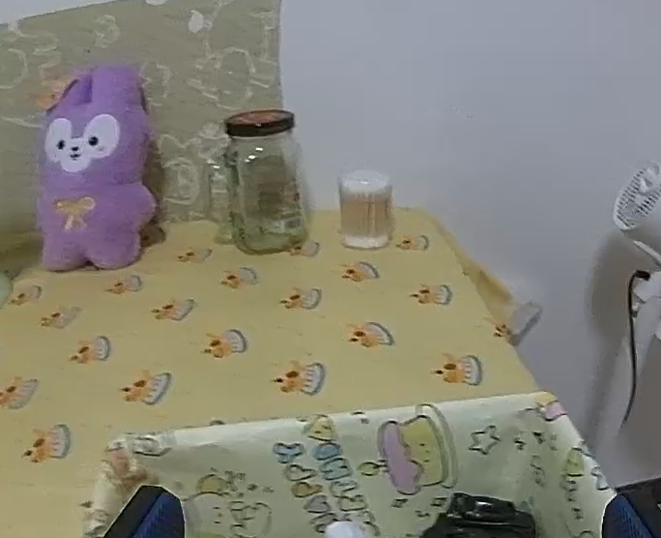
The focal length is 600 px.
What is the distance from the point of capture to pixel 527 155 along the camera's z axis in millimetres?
724

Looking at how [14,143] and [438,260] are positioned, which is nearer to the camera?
[438,260]

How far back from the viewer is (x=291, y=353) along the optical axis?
0.45 m

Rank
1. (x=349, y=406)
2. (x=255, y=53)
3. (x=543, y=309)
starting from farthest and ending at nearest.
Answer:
(x=543, y=309), (x=255, y=53), (x=349, y=406)

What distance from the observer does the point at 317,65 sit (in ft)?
2.15

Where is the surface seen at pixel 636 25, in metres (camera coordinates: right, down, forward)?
(0.383, -0.328, 0.654)

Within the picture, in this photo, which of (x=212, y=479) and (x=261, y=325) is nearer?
(x=212, y=479)

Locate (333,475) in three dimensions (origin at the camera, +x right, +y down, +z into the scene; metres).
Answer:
(0.001, 0.087, 0.242)

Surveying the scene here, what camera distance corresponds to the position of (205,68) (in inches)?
25.42

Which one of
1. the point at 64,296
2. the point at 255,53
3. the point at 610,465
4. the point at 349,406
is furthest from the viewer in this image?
the point at 610,465

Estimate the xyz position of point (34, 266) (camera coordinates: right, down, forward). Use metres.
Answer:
(-0.344, -0.010, 0.632)

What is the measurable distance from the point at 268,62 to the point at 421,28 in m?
0.18

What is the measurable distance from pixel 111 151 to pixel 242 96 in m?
0.17

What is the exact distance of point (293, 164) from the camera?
59.7 centimetres

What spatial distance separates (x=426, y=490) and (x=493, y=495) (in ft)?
0.11

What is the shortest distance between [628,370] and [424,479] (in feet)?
1.91

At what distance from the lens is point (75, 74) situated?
613mm

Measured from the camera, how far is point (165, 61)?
0.64 meters

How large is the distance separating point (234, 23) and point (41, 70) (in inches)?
9.21

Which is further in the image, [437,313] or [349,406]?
[437,313]

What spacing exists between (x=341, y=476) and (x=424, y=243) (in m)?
0.42

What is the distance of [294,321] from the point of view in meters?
0.50

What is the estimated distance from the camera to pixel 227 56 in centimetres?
64.3
